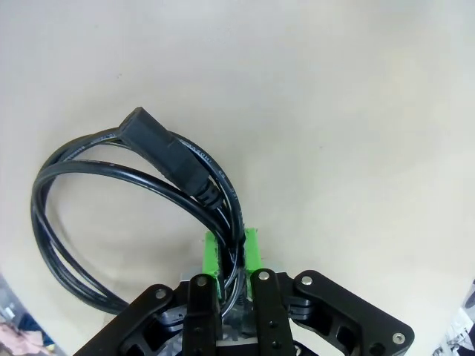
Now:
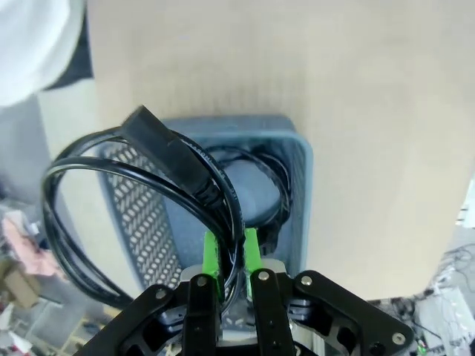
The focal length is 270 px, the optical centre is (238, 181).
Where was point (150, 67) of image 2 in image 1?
[67, 290]
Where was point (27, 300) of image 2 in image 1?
out of view
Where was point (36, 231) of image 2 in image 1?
[12, 315]
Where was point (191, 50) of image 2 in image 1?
[112, 277]
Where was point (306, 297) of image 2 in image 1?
on the gripper
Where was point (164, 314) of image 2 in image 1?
on the gripper
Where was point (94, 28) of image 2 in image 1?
out of view
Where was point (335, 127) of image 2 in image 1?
hidden
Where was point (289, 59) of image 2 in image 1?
hidden
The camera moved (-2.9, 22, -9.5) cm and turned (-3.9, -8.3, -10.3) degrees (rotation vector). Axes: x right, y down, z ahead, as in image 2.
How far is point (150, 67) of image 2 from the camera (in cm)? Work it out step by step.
Same point in image 1: (67, 290)
Lens distortion: too large to triangulate
Depth ~ 33.6 cm
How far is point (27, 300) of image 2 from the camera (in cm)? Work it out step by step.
Same point in image 1: out of view, so can't triangulate
Depth ~ 210.9 cm
